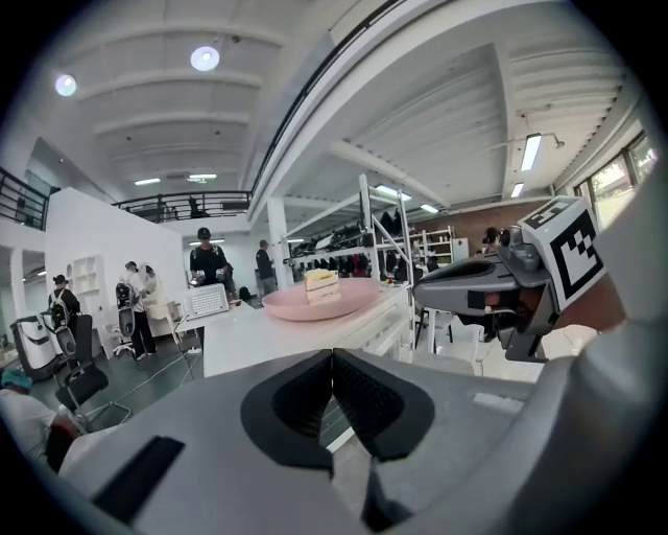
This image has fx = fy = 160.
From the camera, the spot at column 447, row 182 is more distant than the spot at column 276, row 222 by 0.39 m.
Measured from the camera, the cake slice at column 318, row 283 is 0.29 m away.
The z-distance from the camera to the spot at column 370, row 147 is 1.91 m.
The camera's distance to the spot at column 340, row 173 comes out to 2.64 m.
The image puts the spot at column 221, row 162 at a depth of 4.41 m.
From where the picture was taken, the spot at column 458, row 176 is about 2.64 m away.
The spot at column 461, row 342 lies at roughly 1.76 m from the camera.
